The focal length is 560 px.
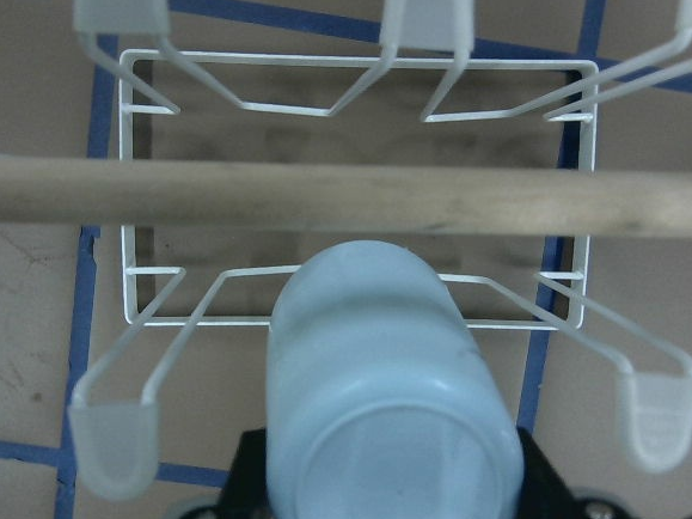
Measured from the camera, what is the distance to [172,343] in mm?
286

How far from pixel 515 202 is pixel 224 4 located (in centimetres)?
21.8

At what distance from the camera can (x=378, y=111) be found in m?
0.278

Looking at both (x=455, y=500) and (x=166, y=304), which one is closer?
(x=455, y=500)

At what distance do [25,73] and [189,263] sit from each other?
12.2cm

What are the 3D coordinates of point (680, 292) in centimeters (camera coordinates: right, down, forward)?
(17.6, 1.7, 29.3)

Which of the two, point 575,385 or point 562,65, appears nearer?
point 562,65

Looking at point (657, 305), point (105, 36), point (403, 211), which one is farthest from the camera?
point (657, 305)

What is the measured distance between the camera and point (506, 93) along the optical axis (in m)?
0.279

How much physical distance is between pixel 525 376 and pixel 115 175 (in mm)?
247

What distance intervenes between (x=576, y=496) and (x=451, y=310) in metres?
0.056

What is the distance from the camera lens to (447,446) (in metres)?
0.116

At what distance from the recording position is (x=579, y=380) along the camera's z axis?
297mm

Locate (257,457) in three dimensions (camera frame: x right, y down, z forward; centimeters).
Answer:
(-2.2, 4.9, 13.8)

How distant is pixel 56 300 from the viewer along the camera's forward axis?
28.4 centimetres

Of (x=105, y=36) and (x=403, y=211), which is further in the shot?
(x=105, y=36)

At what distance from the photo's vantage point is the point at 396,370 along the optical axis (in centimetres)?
11.7

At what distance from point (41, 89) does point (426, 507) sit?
26.5cm

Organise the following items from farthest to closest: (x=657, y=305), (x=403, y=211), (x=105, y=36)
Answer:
1. (x=657, y=305)
2. (x=105, y=36)
3. (x=403, y=211)

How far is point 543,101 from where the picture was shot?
0.278 m

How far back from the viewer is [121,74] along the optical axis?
0.266 meters

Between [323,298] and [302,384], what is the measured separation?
1.34 inches

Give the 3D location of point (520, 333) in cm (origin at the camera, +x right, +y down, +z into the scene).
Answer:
(9.2, 3.9, 29.3)
